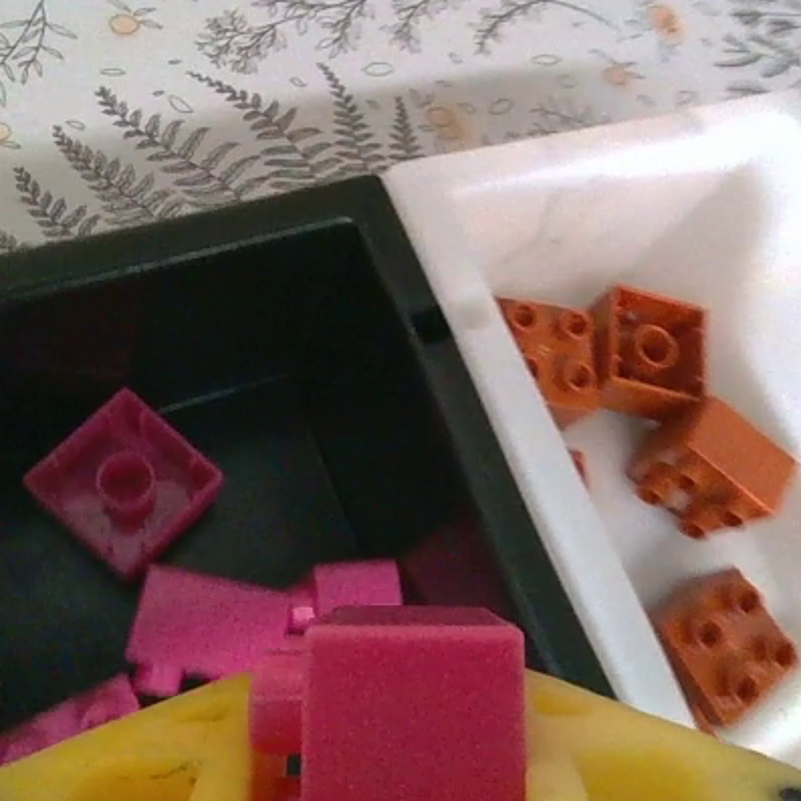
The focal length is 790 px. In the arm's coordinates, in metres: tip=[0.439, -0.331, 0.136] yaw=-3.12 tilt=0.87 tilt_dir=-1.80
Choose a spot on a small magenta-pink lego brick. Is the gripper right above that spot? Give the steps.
Small magenta-pink lego brick: pixel (414, 715)
Spot straight below the gripper: (385, 710)
Offset right in the image ~ -0.004 m
Offset up in the image ~ -0.001 m
Image right, in the arm's axes = (cos(yaw), sin(yaw)) = (cos(-3.12), sin(-3.12)) = (-1.000, -0.022)
Image up, in the arm's axes = (-sin(yaw), cos(yaw)) = (0.022, -1.000)
Move = offset right * image right + offset up * image up = -0.004 * (-1.000, -0.022) + (-0.001) * (0.022, -1.000) = (0.004, 0.001) m
Target = tip + move = (0.439, -0.331) + (0.004, 0.001) = (0.443, -0.330) m
Distance to move = sqrt(0.004**2 + 0.001**2) = 0.004 m
Lined up (within 0.02 m)? 0.004 < 0.02, so yes
